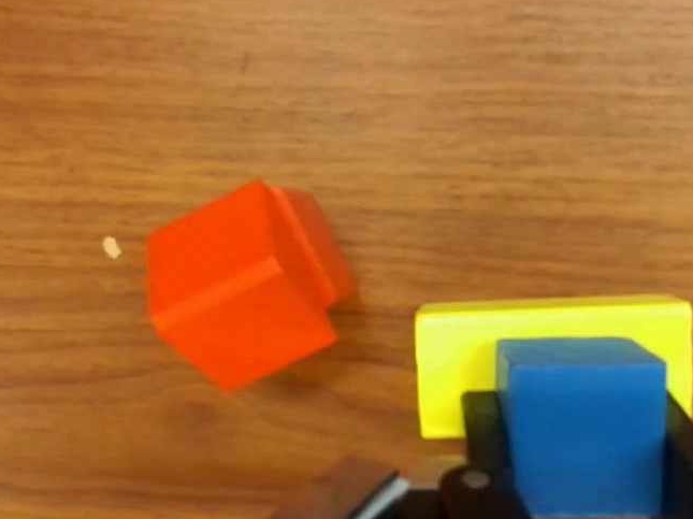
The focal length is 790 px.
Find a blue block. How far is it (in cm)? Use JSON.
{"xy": [583, 386], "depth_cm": 14.8}
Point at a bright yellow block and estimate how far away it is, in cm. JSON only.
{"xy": [459, 327], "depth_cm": 17.2}
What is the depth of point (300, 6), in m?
0.191
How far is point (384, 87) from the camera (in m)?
0.193
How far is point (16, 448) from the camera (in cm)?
21.6
